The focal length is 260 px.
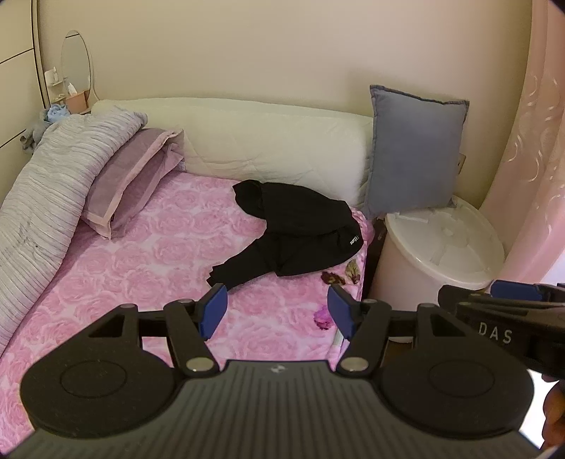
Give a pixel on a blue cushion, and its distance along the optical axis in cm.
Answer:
(413, 152), 73.6 cm

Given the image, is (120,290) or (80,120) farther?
(80,120)

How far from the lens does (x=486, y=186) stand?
0.850 metres

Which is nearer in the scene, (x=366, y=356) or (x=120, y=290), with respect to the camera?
(x=366, y=356)

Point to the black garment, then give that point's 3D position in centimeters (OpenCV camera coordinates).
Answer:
(297, 235), at (5.3, 1.8, 73.4)

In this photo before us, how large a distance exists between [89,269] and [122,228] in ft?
0.614

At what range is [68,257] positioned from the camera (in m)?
0.686

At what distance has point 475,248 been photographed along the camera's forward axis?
719 mm

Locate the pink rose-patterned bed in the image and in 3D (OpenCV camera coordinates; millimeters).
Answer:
(148, 247), at (-407, 60, 753)

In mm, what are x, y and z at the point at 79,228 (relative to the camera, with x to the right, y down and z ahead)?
(-754, 0, 787)

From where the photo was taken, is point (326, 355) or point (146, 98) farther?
point (146, 98)

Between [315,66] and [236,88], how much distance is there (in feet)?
1.109

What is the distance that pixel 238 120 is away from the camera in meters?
0.891

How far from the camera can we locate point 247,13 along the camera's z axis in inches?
29.34

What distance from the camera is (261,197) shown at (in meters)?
0.834

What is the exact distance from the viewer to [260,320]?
0.584 m

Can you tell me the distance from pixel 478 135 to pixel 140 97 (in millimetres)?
1557

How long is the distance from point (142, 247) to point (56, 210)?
324 millimetres

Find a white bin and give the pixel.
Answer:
(445,247)

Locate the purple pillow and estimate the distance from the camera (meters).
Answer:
[131, 177], 0.793 meters

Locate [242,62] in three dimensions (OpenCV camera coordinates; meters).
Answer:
(-0.142, -0.660, 0.882)

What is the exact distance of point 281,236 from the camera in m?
0.735
